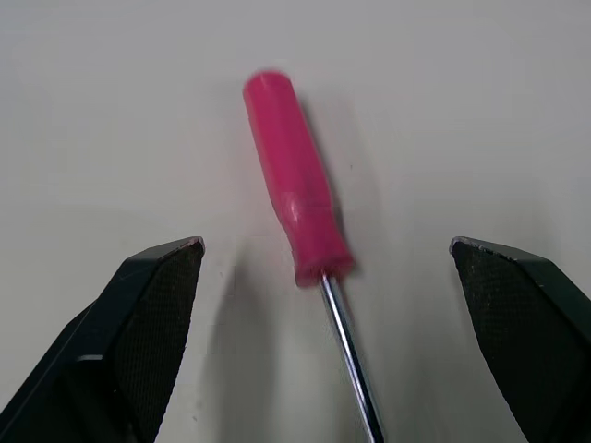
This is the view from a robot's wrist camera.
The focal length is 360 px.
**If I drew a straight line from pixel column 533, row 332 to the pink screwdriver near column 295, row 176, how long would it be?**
roughly 7.9 centimeters

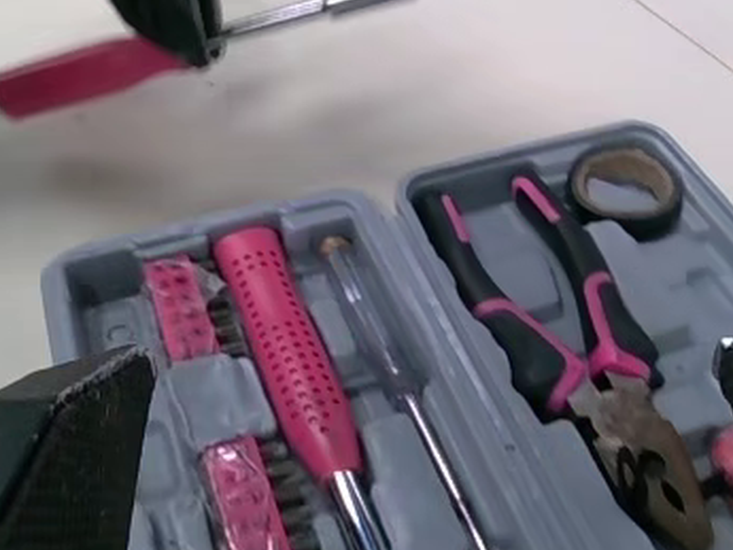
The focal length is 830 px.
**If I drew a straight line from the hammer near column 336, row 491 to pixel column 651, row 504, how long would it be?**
roughly 8.9 centimeters

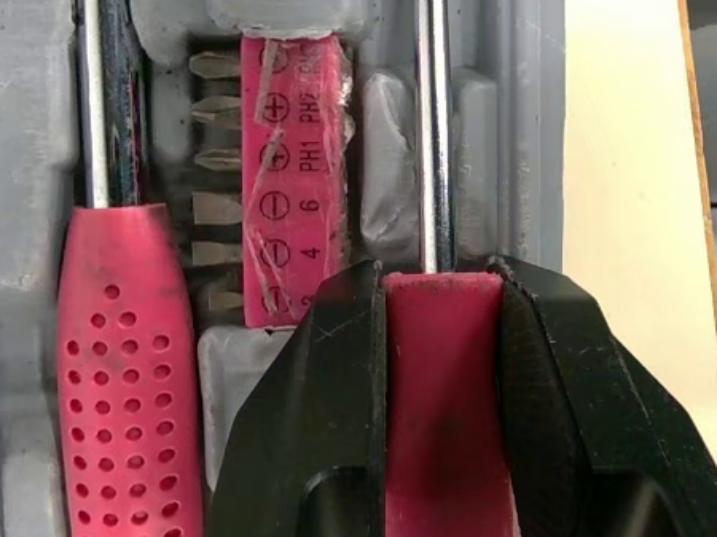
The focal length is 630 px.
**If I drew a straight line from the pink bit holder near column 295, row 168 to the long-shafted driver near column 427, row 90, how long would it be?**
roughly 2.5 centimeters

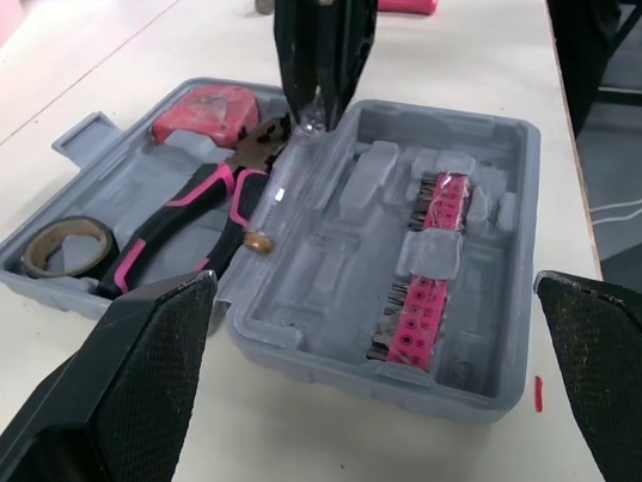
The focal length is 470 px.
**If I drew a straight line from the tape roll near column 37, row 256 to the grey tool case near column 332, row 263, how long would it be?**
roughly 14.5 centimeters

